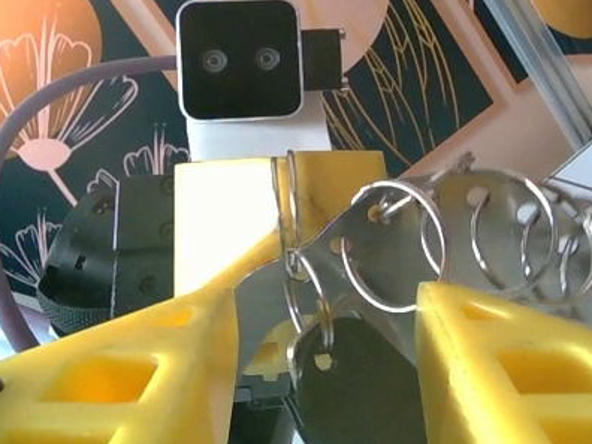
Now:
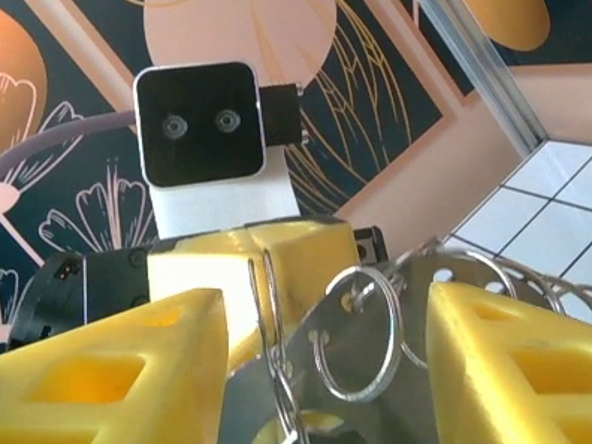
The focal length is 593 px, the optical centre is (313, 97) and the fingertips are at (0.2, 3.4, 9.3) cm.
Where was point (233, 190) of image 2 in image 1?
[269, 132]
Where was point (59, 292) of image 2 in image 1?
[95, 226]
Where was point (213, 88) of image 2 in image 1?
[255, 25]
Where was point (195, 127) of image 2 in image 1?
[234, 63]
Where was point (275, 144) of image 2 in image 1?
[314, 89]
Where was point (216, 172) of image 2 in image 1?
[252, 109]
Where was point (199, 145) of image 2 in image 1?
[237, 81]
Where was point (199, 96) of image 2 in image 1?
[241, 32]
